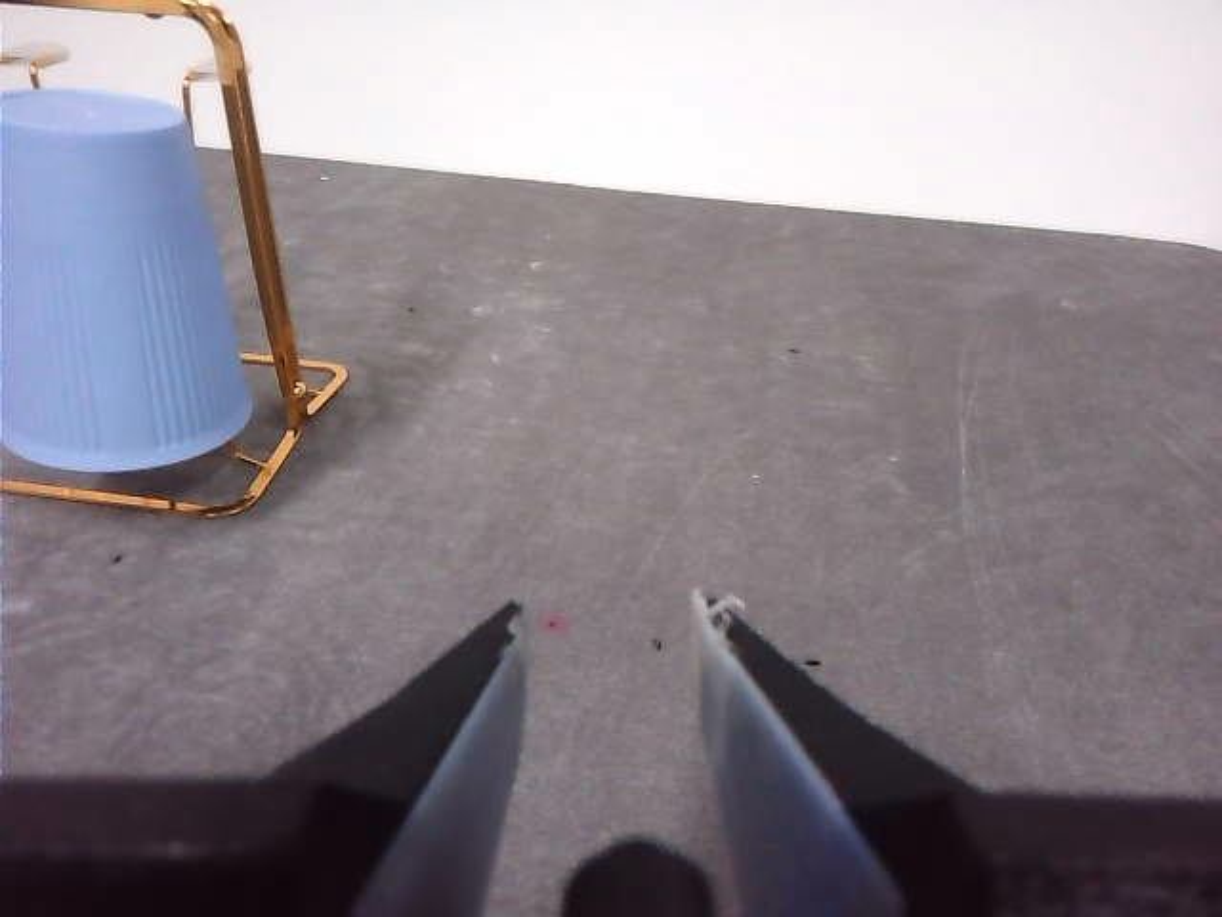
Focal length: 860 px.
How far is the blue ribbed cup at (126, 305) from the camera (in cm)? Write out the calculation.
Physical size ≈ 11.9 cm
Edges: (126, 96), (126, 469)
Size in the image = 469 − 96 = 373 px
Distance = focal length × physical size / size in the image = 860 × 11.9 / 373 = 27.4 cm
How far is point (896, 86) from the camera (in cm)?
67.1
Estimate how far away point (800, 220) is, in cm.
69.4
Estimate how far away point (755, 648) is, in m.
0.108
